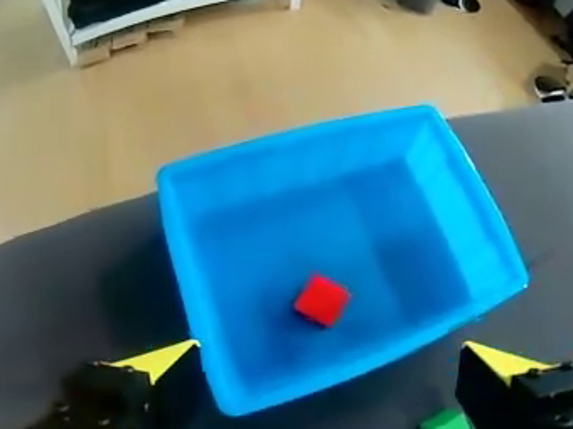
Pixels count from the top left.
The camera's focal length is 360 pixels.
Is the red cube at <322, 301> or the blue plastic box at <374, 202> the larger object in real life?
The blue plastic box.
In this wrist photo, which way must the blue plastic box at <374, 202> be shifted sideways to sit at the horizontal centre?
Left.
Up or down in the image: which way must the blue plastic box at <374, 202> move to reach the red cube at <322, 301>?
Down.
